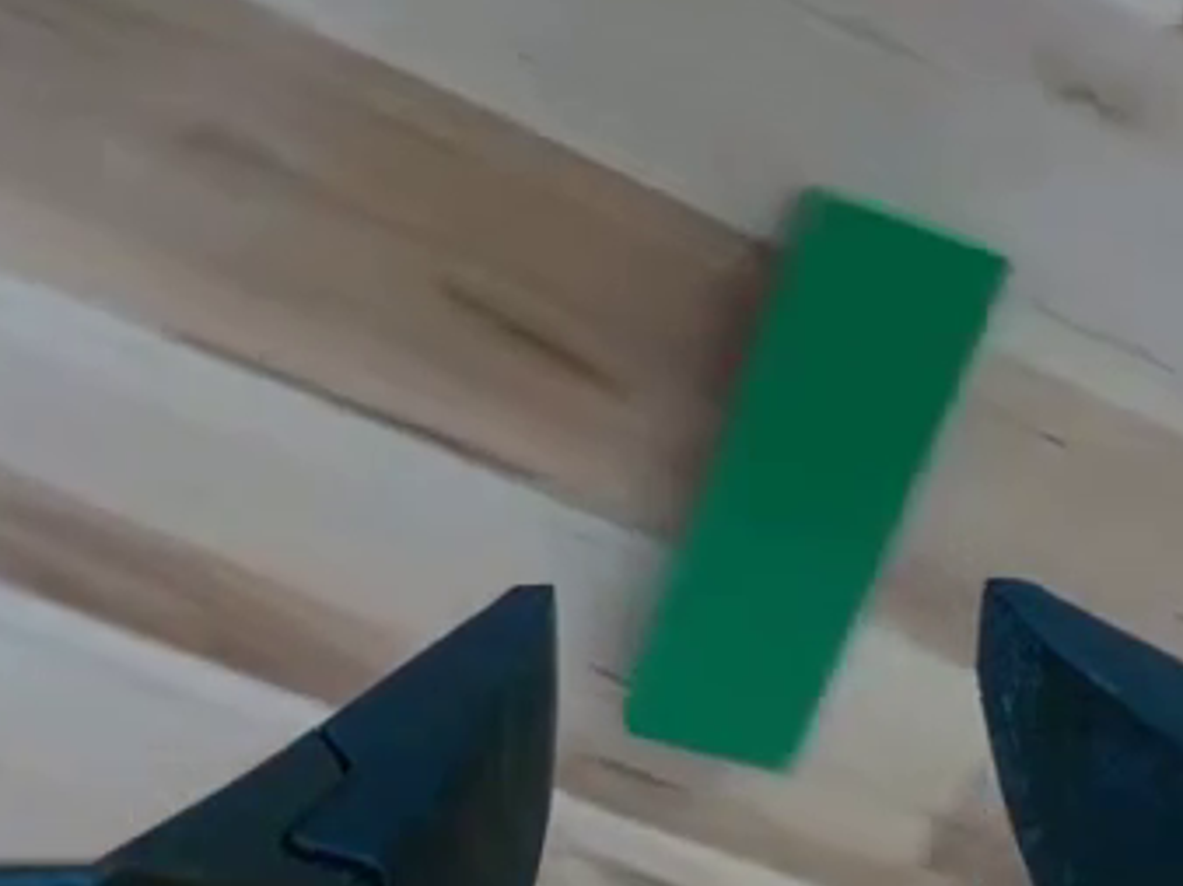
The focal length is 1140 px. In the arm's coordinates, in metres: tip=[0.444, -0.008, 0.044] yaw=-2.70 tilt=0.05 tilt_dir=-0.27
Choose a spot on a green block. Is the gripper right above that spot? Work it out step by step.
Green block: at (810, 478)
Spot straight below the gripper: (767, 472)
Gap right in the picture ≈ 0.005 m
Gap up in the picture ≈ 0.000 m
Picture right, in the arm's axes = (cos(yaw), sin(yaw)) = (cos(-2.70), sin(-2.70)) = (-0.904, -0.427)
Picture up, in the arm's axes = (-sin(yaw), cos(yaw)) = (0.427, -0.904)
Move = gap right × picture right + gap up × picture up = 0.005 × (-0.904, -0.427) + 0.000 × (0.427, -0.904) = (-0.005, -0.002) m
New position = tip + move = (0.444, -0.008) + (-0.005, -0.002) = (0.439, -0.010) m
Length of the move = √((-0.005)² + (-0.002)²) = 0.005 m
Lined up (within 0.02 m)? 0.005 < 0.02, so yes
